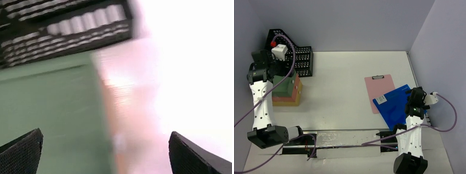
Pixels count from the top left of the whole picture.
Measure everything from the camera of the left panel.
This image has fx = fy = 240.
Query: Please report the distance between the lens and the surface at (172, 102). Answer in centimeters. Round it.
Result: Around 44 cm.
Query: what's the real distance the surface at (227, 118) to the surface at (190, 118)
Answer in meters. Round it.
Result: It comes to 0.07 m.
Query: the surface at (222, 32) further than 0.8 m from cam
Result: No
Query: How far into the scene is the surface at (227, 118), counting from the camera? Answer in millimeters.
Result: 429 mm.
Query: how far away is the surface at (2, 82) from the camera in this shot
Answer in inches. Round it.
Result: The depth is 9 in.
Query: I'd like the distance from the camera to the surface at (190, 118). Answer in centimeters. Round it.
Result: Somewhere near 43 cm.
